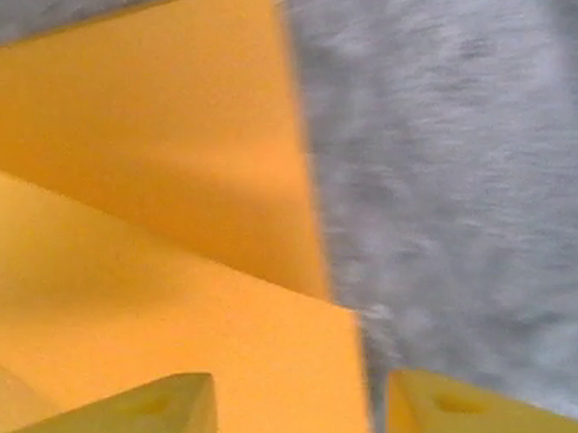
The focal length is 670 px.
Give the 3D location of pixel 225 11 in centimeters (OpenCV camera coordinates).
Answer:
(-1.1, -3.6, 11.6)

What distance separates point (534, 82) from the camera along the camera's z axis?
0.168 metres

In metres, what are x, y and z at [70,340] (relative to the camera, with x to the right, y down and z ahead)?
(-0.034, 0.019, 0.106)

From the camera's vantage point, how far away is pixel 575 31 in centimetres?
17.1

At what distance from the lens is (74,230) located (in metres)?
0.096

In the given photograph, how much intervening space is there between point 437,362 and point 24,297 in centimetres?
11.9

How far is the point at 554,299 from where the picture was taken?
20.5 centimetres

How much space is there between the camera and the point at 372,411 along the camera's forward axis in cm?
17.5

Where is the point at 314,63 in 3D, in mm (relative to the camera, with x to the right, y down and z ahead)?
(5, -30, 131)

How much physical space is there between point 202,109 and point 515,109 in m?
0.088

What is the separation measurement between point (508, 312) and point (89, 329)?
0.129 m

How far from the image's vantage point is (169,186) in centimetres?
12.0

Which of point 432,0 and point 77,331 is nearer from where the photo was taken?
point 77,331

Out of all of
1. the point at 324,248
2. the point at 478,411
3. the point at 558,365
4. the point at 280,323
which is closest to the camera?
the point at 478,411

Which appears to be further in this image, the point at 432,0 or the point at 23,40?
the point at 432,0

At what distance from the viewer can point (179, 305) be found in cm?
11.0

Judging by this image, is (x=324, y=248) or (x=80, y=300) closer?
(x=80, y=300)

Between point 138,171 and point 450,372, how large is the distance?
0.112m

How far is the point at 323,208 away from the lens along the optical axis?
14.4 centimetres

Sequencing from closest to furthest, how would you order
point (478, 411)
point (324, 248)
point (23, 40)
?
point (478, 411), point (23, 40), point (324, 248)

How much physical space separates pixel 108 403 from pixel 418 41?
0.100m

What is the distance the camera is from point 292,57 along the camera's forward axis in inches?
5.03

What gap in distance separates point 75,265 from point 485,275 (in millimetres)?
119
